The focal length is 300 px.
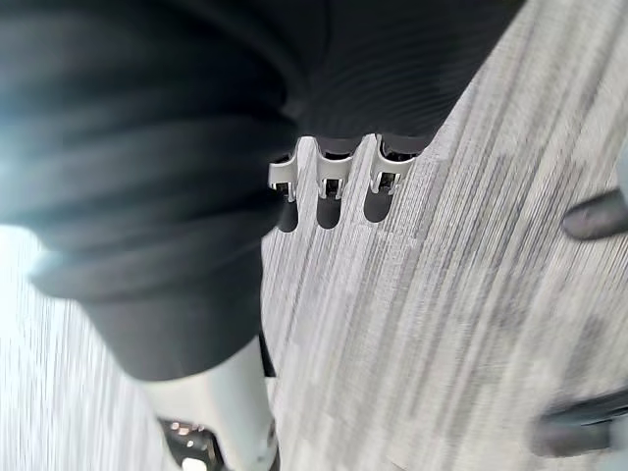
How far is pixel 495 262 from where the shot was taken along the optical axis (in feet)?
1.79

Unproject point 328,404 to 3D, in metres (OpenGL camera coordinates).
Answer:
(0.057, -0.408, -0.768)

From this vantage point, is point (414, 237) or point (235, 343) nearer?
point (235, 343)

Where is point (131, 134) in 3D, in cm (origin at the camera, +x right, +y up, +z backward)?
(-2.5, 1.6, -4.3)

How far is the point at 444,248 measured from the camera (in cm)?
58.7

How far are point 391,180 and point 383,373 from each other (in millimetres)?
631

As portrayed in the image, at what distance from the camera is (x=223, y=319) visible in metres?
0.06

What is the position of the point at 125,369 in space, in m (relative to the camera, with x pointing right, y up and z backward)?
(-0.038, -0.026, -0.063)

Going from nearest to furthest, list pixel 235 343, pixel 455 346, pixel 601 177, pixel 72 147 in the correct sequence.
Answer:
pixel 72 147 < pixel 235 343 < pixel 601 177 < pixel 455 346

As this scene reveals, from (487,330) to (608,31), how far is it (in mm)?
519

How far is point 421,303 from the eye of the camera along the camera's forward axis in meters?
0.62

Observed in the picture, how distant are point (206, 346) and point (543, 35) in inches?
27.26

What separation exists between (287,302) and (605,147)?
0.70 meters

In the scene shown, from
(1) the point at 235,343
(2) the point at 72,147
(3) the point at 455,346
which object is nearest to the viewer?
(2) the point at 72,147

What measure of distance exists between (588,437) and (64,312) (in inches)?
83.42

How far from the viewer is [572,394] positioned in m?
0.50

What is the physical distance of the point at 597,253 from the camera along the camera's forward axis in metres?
0.47

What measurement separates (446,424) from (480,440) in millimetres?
62

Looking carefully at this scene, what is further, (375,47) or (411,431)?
(411,431)

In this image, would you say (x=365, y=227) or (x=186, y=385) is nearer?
(x=186, y=385)

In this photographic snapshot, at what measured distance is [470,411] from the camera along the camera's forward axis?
0.59 metres

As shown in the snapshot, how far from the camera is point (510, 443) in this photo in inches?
21.80

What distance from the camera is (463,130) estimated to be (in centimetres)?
55.2
